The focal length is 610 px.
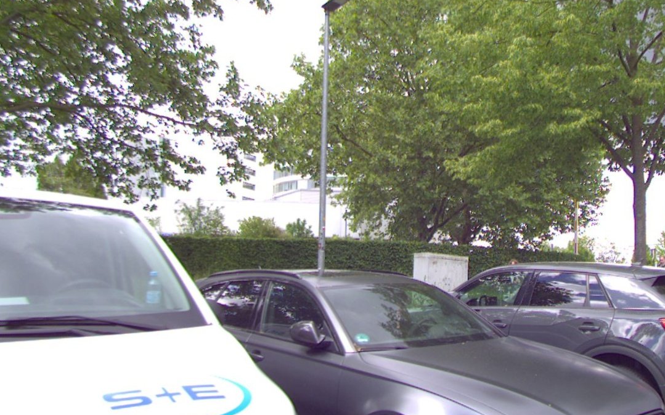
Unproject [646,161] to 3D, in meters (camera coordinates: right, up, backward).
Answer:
(4.48, 0.64, -8.51)

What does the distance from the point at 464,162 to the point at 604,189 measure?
2726cm

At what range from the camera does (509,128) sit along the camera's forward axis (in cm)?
795

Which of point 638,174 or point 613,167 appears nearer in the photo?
point 638,174

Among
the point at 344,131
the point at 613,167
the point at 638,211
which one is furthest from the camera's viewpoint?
the point at 344,131

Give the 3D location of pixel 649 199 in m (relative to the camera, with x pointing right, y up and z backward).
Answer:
(4.53, 0.11, -8.45)

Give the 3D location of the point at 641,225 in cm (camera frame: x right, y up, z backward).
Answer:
(438, -24, -837)

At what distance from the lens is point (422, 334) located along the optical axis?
456 cm

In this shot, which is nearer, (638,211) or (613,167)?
(638,211)

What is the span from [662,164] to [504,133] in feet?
11.1

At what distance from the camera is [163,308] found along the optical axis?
2.70 meters

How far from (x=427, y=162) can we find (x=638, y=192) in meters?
12.9

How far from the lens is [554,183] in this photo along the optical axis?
21.1 meters

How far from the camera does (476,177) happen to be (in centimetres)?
965

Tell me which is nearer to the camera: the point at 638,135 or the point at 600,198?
the point at 638,135

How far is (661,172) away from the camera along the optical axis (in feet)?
31.6

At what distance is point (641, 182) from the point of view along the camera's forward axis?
8.44 metres

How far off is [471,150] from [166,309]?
806cm

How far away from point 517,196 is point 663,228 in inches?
1893

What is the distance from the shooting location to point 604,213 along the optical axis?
33.5m

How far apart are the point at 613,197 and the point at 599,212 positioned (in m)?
1.07

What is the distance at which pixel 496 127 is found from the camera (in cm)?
819

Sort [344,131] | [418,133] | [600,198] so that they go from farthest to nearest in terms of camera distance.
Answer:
1. [600,198]
2. [344,131]
3. [418,133]
